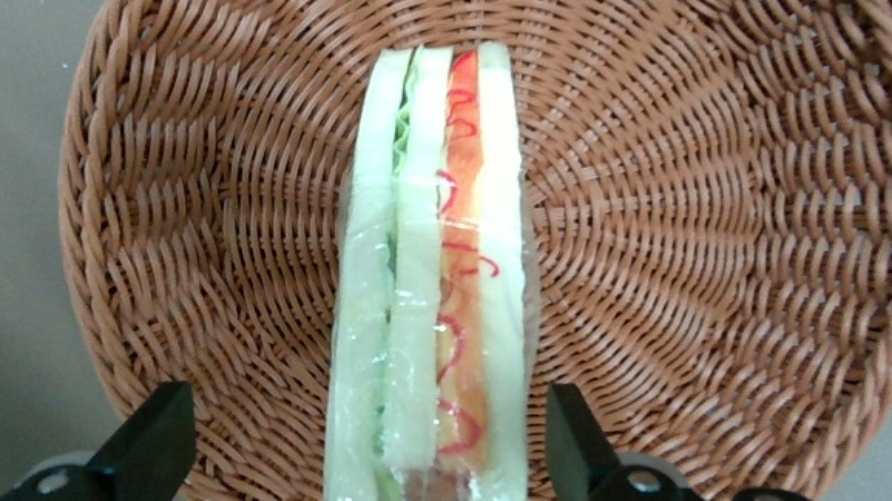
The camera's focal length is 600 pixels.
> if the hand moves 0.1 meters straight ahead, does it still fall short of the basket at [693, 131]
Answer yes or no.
no
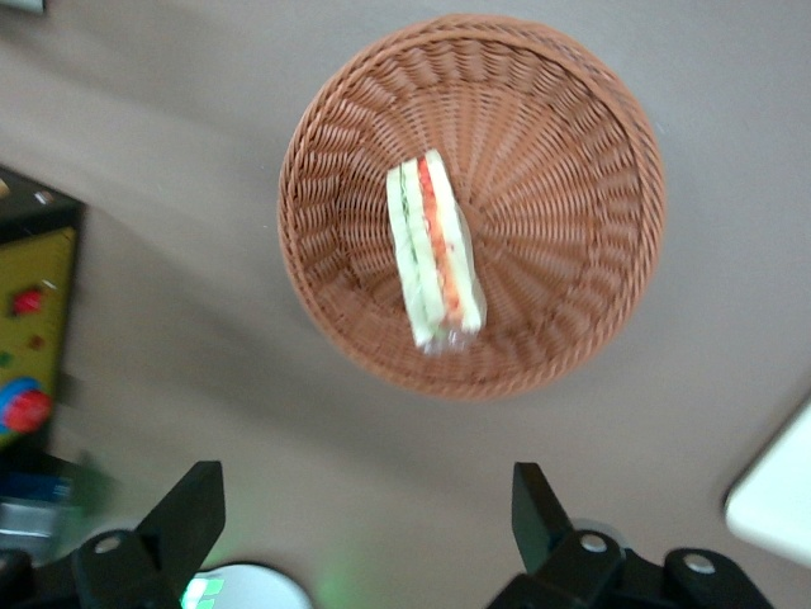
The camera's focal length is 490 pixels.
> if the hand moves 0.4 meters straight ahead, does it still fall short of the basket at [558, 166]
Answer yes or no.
no
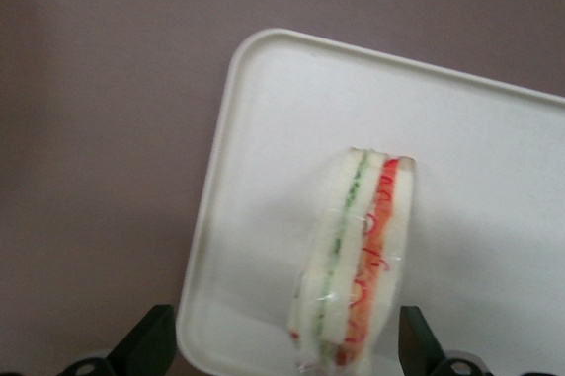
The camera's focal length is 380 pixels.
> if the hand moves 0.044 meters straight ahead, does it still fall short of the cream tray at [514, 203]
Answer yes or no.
yes
